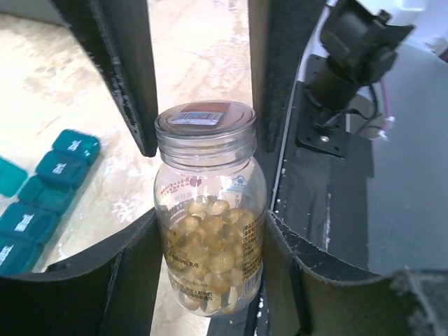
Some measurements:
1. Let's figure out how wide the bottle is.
roughly 4.7 cm
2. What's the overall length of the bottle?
10.0 cm end to end.
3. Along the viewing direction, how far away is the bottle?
I'd estimate 10.2 cm.
